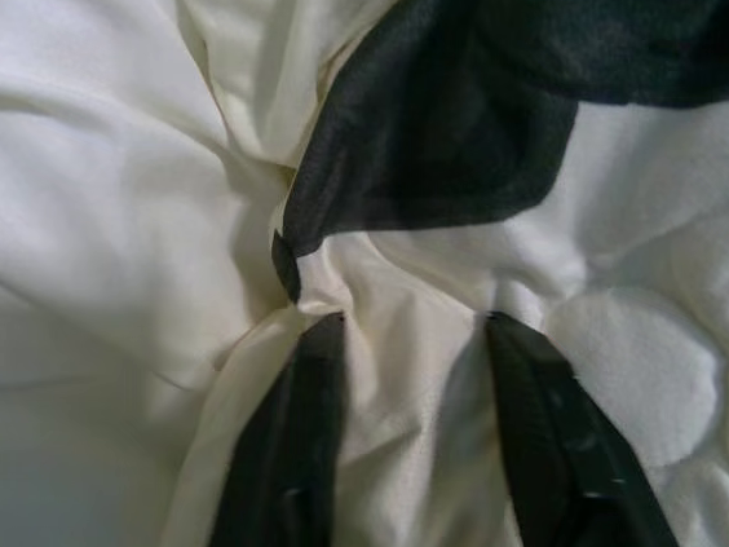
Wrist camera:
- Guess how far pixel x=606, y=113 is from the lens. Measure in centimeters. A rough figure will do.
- about 8 cm
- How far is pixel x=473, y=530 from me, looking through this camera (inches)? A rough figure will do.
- about 4 in
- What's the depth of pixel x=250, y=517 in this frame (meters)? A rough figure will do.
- about 0.07 m
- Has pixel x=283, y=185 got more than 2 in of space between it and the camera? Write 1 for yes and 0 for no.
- 1
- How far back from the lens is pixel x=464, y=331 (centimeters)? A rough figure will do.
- about 10 cm
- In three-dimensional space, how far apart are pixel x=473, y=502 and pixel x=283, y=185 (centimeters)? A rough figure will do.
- about 7 cm
